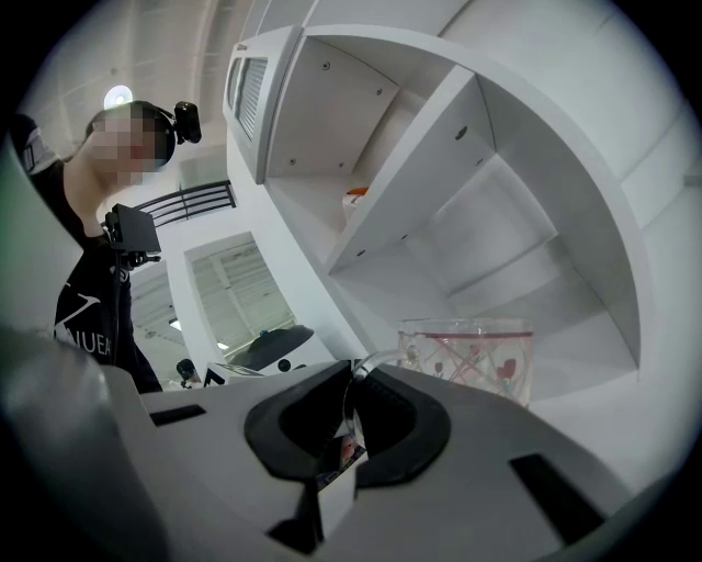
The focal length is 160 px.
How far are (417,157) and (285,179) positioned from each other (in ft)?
0.948

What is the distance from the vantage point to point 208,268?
71.74 inches

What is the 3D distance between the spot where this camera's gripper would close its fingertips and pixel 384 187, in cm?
13.6

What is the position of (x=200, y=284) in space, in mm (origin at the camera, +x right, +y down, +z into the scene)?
(-2236, 70, 1931)

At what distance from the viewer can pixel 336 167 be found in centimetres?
36.2

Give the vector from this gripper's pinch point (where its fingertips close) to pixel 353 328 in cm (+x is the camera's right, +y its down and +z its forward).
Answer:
(0.9, 2.1, 13.9)

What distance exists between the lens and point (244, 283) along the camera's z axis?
267.1 cm

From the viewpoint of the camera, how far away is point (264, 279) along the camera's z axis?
9.743ft

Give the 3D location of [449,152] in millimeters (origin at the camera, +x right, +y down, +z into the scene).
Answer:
(91, -121, 120)

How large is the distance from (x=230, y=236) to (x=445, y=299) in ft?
6.791

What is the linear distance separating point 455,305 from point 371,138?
448mm

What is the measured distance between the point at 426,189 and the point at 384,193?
7.8cm

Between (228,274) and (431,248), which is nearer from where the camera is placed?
(431,248)

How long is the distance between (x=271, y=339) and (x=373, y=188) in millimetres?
745

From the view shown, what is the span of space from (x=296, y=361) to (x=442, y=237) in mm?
717

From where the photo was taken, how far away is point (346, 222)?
315 mm

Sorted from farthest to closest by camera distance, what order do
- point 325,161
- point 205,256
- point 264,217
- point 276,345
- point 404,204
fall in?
1. point 205,256
2. point 264,217
3. point 276,345
4. point 325,161
5. point 404,204

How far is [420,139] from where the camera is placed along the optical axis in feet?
0.295

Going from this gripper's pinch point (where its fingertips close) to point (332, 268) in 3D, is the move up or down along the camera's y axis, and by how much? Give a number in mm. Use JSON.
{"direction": "up", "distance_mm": 69}

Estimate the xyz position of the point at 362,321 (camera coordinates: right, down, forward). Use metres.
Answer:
(0.014, 0.059, 0.233)

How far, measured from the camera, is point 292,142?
24.5cm

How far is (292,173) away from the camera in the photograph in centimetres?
30.8

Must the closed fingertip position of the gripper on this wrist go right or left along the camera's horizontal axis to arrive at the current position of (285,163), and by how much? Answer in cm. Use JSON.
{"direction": "left", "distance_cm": 12.6}

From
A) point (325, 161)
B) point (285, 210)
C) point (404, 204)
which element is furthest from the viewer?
point (325, 161)

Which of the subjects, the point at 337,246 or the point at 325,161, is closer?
the point at 337,246

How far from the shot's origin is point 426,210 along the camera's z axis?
0.245 m

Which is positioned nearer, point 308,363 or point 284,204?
point 284,204
